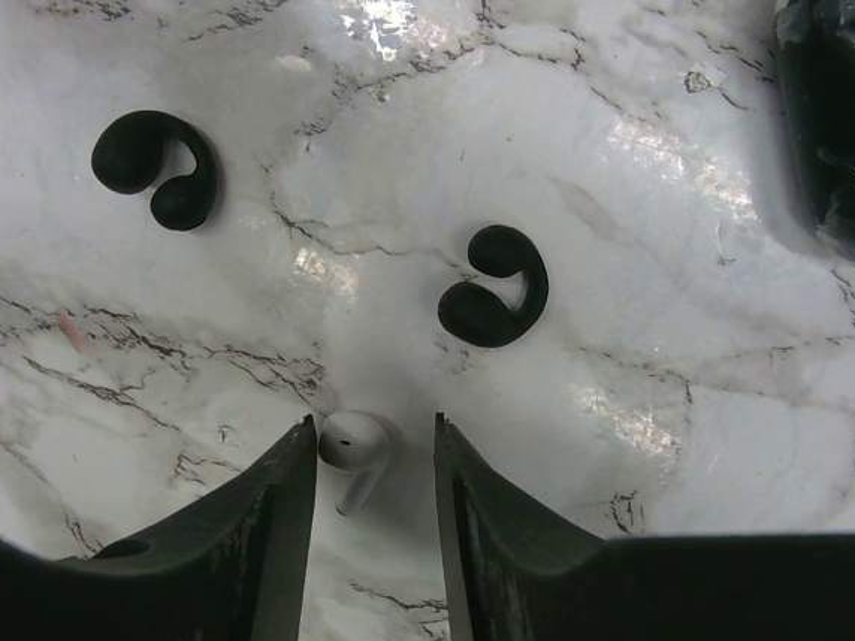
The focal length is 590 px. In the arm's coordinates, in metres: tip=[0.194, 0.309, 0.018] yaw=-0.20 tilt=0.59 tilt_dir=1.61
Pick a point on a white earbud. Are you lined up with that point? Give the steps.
White earbud: pixel (353, 444)
Spot straight below the gripper: (376, 436)
Offset right in the image ≈ -0.006 m
Offset up in the image ≈ -0.002 m
Image right, in the arm's axes = (cos(yaw), sin(yaw)) = (cos(-0.20), sin(-0.20)) = (0.980, -0.199)
Image up, in the arm's axes = (-sin(yaw), cos(yaw)) = (0.199, 0.980)
Move = offset right · image right + offset up · image up = -0.006 · (0.980, -0.199) + (-0.002) · (0.199, 0.980) = (-0.006, -0.001) m
Goal = tip + move = (0.194, 0.309) + (-0.006, -0.001) = (0.188, 0.308) m
Length of the move = √((-0.006)² + (-0.001)²) = 0.006 m
Lined up (within 0.02 m)? 0.006 < 0.02, so yes
